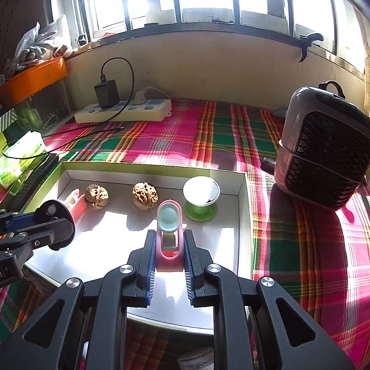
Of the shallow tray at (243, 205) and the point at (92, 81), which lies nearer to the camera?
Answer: the shallow tray at (243, 205)
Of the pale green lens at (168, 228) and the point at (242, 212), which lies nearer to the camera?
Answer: the pale green lens at (168, 228)
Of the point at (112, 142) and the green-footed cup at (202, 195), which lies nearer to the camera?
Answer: the green-footed cup at (202, 195)
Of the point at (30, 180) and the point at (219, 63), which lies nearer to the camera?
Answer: the point at (30, 180)
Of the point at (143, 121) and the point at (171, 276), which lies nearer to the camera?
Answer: the point at (171, 276)
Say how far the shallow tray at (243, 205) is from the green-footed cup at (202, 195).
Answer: about 4.6 cm
